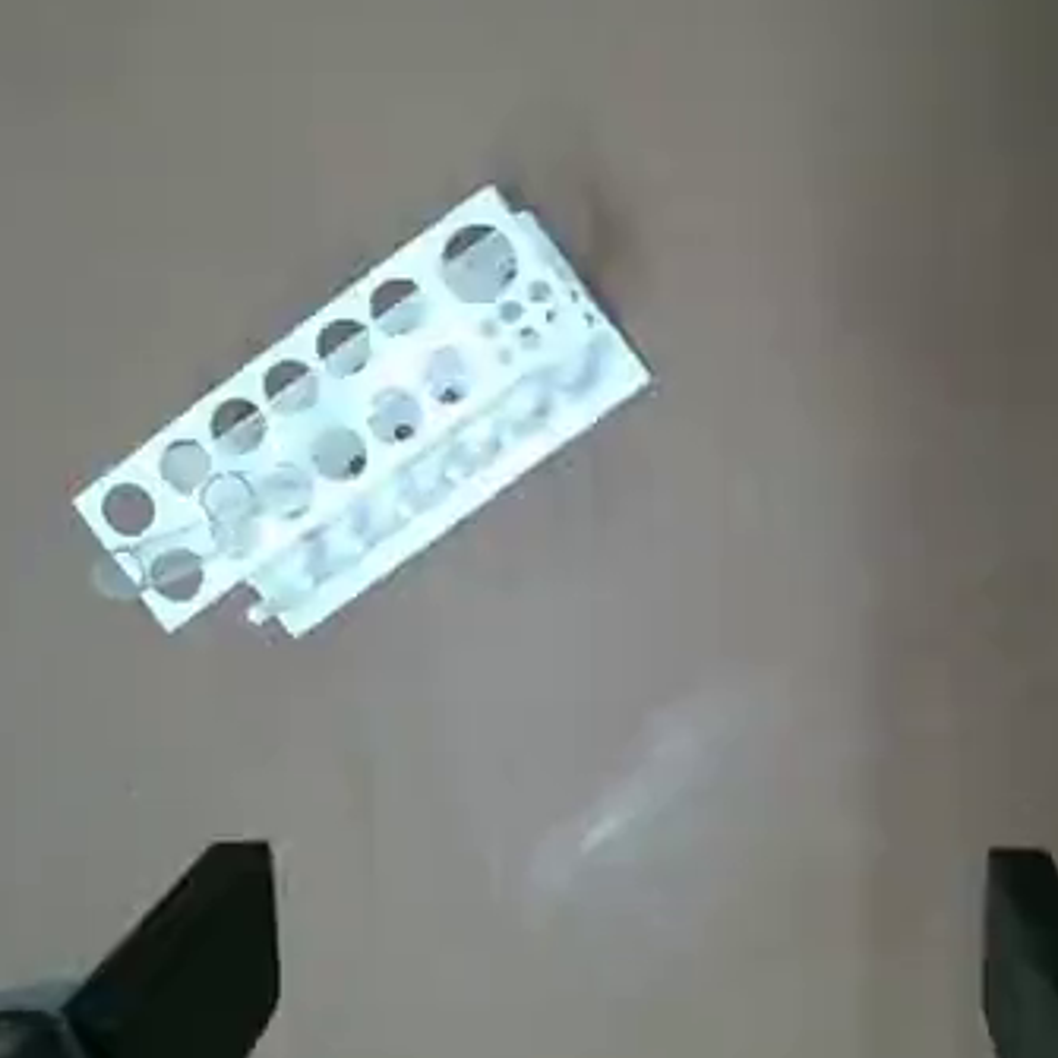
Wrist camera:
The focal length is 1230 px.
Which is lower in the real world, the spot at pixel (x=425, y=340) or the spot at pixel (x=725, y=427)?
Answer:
the spot at pixel (x=725, y=427)
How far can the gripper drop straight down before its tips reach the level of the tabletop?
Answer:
43.7 centimetres
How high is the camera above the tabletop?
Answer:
58.5 centimetres
